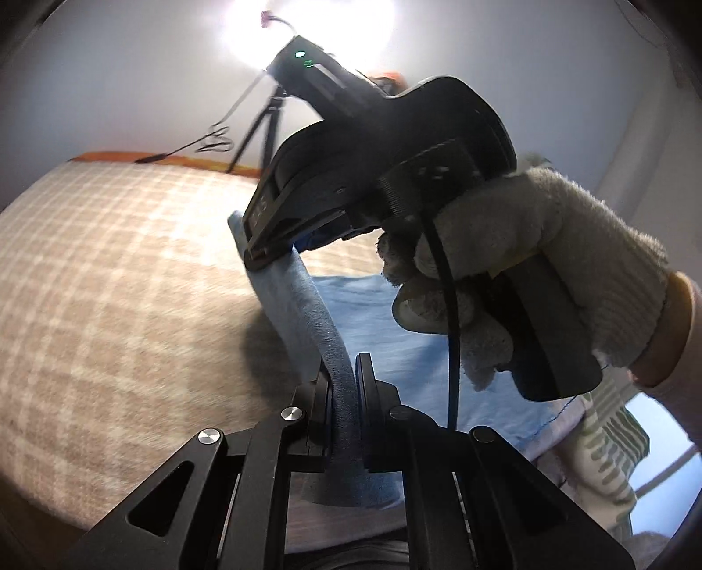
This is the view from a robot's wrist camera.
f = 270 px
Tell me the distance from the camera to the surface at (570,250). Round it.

It's about 7 centimetres away.

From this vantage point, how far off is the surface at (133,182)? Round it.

Maybe 31 centimetres.

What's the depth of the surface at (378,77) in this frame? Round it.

The depth is 43 centimetres.

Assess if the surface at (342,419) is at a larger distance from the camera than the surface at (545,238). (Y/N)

Y

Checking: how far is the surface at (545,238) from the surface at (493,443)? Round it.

Roughly 7 centimetres.

